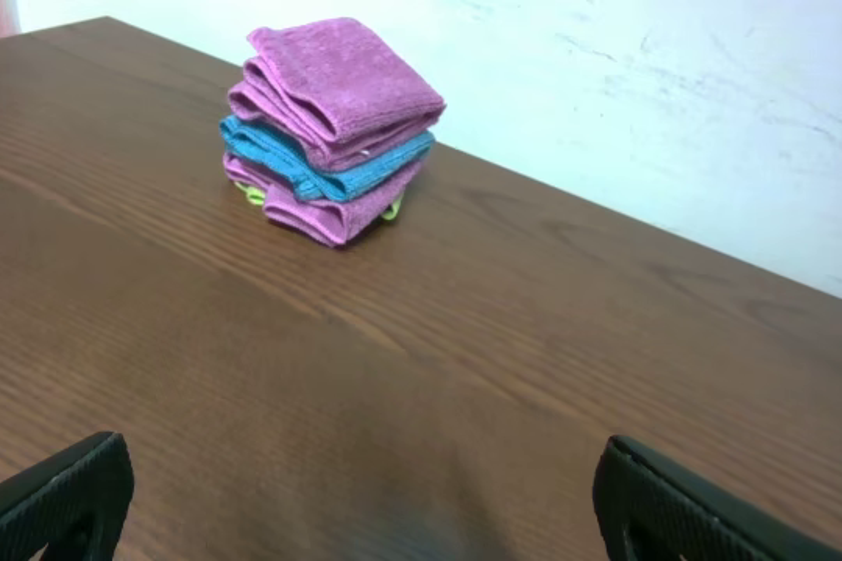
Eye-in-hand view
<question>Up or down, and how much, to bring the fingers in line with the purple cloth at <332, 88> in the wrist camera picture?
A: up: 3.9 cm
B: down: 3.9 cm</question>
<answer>A</answer>
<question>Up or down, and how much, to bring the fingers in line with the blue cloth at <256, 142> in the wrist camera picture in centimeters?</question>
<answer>up: 0.2 cm</answer>
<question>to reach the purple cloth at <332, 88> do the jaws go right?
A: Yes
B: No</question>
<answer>B</answer>
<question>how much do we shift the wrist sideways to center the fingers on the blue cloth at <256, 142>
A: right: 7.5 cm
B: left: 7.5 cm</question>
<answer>B</answer>
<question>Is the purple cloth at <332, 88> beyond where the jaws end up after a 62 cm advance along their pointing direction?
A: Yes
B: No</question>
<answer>B</answer>
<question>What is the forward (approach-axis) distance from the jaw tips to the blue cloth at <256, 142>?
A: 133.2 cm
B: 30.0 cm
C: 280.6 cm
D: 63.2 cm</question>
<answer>B</answer>
